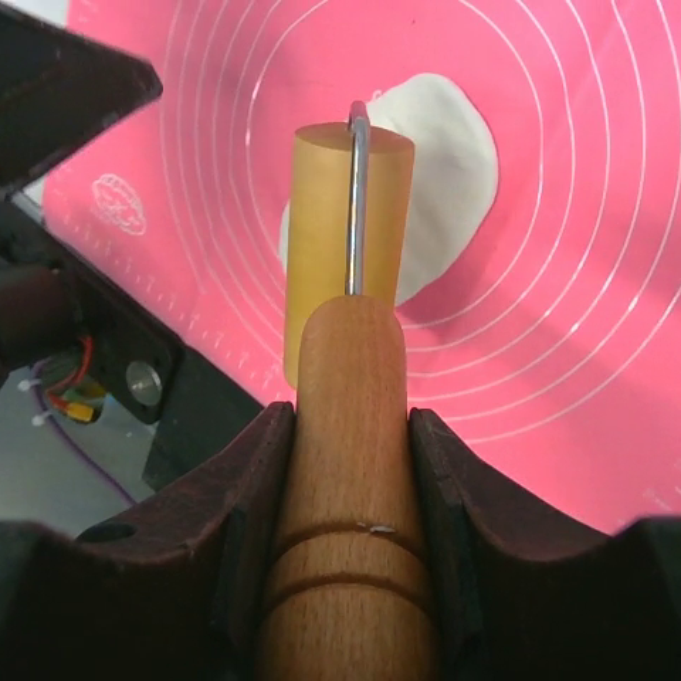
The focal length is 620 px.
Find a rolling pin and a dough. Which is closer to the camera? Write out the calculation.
Rolling pin: pixel (348, 599), depth ≈ 8.9 cm
Dough: pixel (423, 109), depth ≈ 25.1 cm
Depths: 8.9 < 25.1
Closer to the camera: rolling pin
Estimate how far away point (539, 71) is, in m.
0.226
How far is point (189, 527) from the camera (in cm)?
7.4
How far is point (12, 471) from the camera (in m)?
0.535
